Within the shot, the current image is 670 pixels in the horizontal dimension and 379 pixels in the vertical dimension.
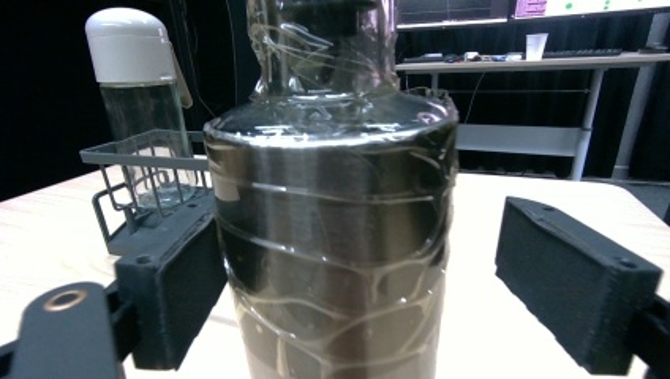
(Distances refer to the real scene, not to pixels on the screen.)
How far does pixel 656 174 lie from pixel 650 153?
0.433ft

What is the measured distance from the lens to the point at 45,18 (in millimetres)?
1076

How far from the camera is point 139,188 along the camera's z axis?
30.3cm

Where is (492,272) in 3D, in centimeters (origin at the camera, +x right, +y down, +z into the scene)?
(13.0, 6.9, 28.3)

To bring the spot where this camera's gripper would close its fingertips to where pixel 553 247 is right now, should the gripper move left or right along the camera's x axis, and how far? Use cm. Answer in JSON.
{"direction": "right", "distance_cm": 4.0}

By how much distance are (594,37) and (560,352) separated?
83.19 inches

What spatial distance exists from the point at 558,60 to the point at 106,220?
1.553 meters

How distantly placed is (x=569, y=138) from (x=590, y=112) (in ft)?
0.523

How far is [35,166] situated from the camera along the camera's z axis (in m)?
1.114

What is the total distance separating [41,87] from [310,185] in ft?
4.694

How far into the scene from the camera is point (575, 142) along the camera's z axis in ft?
5.723

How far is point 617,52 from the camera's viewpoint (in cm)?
130.1

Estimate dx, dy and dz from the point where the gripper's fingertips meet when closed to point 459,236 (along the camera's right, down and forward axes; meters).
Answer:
(0.114, 0.040, 0.227)

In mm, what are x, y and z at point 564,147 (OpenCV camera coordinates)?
(1199, -215, 1773)

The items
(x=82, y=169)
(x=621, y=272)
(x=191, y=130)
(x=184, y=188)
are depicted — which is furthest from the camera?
(x=191, y=130)

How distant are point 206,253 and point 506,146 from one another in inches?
80.29

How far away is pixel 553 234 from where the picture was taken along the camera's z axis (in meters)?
0.076

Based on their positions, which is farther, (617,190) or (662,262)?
(617,190)

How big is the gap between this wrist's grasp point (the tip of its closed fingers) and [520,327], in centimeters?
18.1

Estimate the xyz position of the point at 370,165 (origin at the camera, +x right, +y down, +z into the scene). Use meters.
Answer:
(0.007, -0.005, 0.068)

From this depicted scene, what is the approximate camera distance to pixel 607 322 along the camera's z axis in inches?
2.57

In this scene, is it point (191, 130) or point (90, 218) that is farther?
point (191, 130)

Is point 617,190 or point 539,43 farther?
point 539,43

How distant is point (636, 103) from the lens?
1.856 m

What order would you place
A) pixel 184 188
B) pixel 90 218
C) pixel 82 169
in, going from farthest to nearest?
1. pixel 82 169
2. pixel 90 218
3. pixel 184 188

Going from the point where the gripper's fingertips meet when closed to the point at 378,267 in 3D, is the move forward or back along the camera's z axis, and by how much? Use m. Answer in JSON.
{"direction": "back", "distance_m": 0.047}

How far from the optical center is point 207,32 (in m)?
1.689
